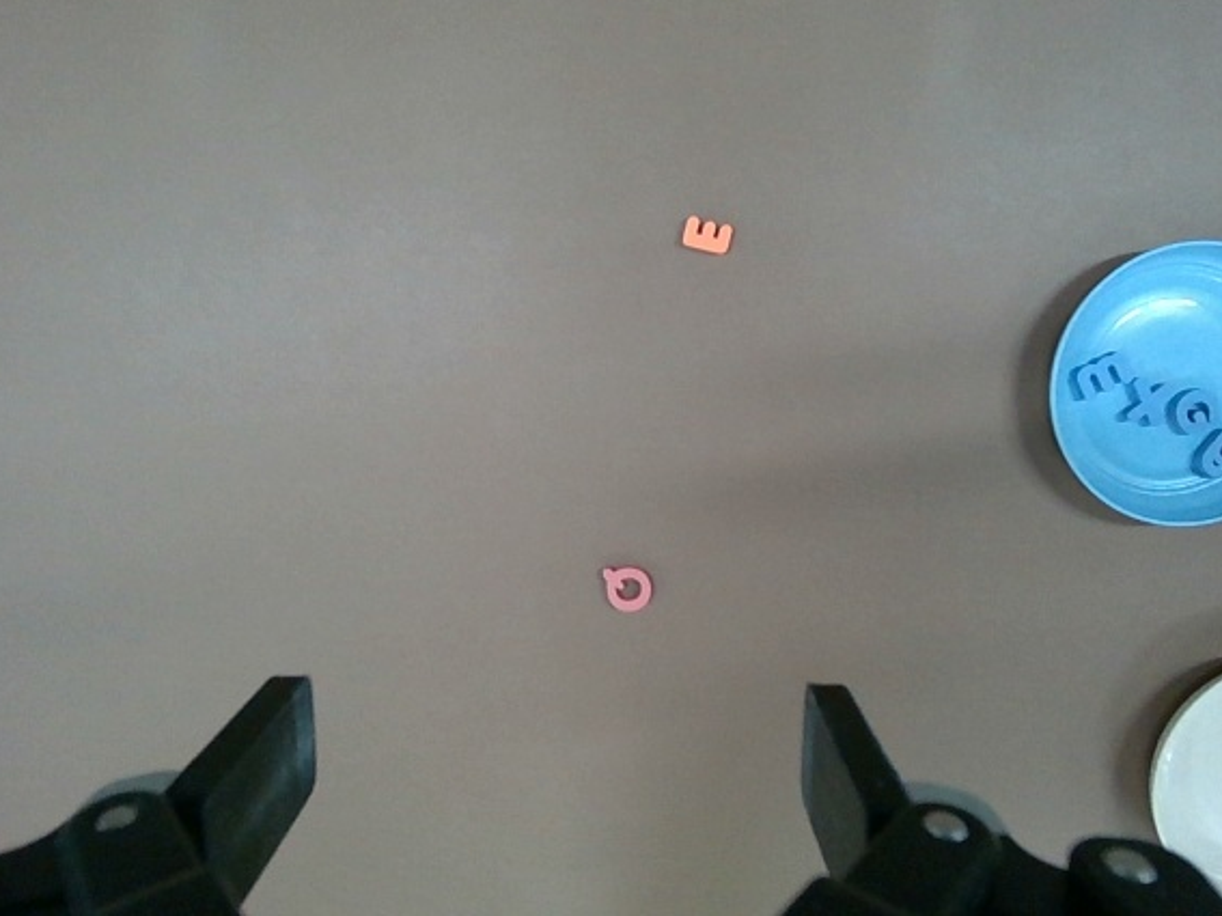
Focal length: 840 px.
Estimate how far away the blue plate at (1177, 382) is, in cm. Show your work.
Real size ≈ 19.7 cm
Edge pixels: (1171, 244), (1171, 524)
Size in pixels = 524 − 244 = 280 px
Depth = focal length × real size / size in pixels = 840 × 19.7 / 280 = 59.1 cm
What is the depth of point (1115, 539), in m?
0.61
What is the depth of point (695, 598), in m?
0.61
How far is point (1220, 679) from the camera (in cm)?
60.2
